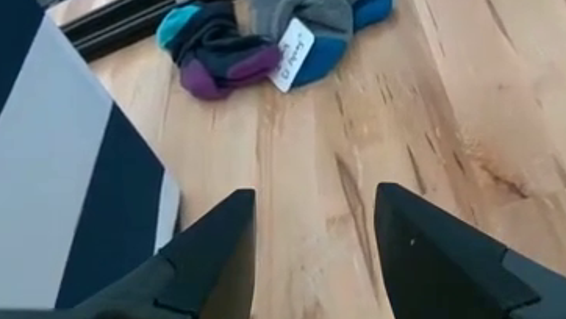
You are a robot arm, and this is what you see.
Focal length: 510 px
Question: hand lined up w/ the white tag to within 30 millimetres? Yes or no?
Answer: Yes.

